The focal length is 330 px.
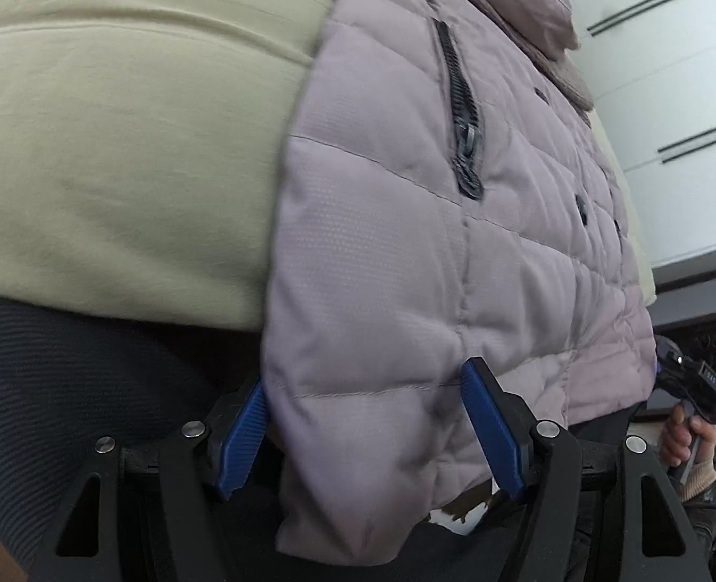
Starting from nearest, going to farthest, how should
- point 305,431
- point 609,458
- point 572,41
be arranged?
point 609,458, point 305,431, point 572,41

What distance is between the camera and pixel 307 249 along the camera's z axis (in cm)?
9.3

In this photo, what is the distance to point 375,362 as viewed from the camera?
0.102m

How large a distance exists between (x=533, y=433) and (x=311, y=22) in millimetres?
182

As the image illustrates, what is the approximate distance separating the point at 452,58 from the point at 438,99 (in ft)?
0.185

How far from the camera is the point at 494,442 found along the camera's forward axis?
8.0cm

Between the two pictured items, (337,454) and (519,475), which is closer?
(519,475)

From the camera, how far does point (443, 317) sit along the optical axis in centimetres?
12.0

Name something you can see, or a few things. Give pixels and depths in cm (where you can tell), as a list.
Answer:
- quilted jacket [433, 235]: 11.9 cm
- bed [115, 123]

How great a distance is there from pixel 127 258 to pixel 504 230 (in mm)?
159

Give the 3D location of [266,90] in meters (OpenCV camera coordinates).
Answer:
(-0.033, -0.071, 0.099)

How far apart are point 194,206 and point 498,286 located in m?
0.127

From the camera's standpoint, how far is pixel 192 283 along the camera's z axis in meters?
0.092

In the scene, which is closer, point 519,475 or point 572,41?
point 519,475

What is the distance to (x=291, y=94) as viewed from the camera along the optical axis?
0.104 meters

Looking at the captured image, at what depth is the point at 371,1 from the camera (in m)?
0.132

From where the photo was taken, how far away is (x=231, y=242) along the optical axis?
9.3 cm

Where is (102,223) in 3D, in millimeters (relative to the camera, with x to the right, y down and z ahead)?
(-75, -19, 74)
